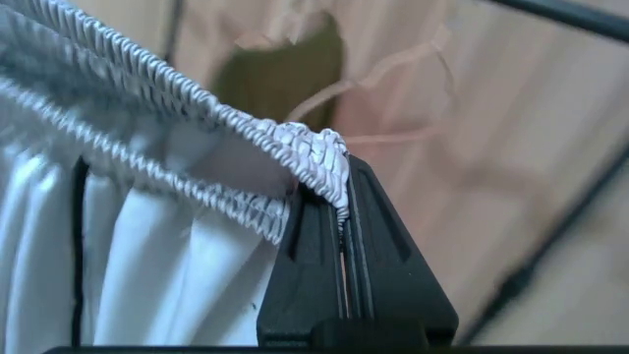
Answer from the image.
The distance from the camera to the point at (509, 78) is 54.7 centimetres.
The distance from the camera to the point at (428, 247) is 71.9 centimetres.
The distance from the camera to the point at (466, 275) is 71.7 centimetres.
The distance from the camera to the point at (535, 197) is 60.7 centimetres.
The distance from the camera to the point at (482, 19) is 52.9 centimetres.
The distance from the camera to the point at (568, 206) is 59.5 centimetres.
